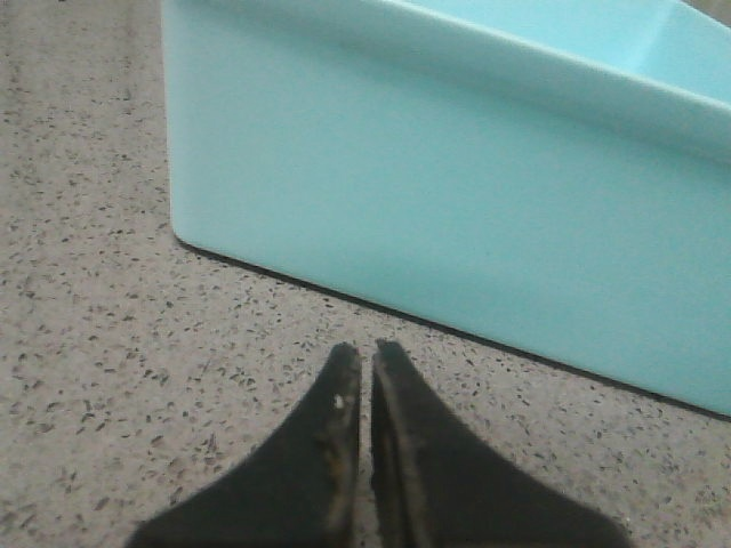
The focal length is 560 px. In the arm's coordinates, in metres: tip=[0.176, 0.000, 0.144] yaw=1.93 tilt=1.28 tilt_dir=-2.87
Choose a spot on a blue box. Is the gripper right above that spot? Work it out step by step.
Blue box: at (458, 206)
Where the gripper would land: (309, 514)
Gap right in the image ≈ 0.025 m
Gap up in the image ≈ 0.070 m
Image right, in the arm's axes = (cos(yaw), sin(yaw)) = (cos(1.93), sin(1.93)) = (-0.352, 0.936)
Image up, in the arm's axes = (-sin(yaw), cos(yaw)) = (-0.936, -0.352)
Move = gap right × image right + gap up × image up = 0.025 × (-0.352, 0.936) + 0.070 × (-0.936, -0.352) = (-0.074, -0.001) m
Goal = tip + move = (0.176, 0.000) + (-0.074, -0.001) = (0.102, -0.001) m
Distance to move = √((-0.074)² + (-0.001)²) = 0.074 m
Lined up (within 0.02 m)? 0.074 ≥ 0.02, so no
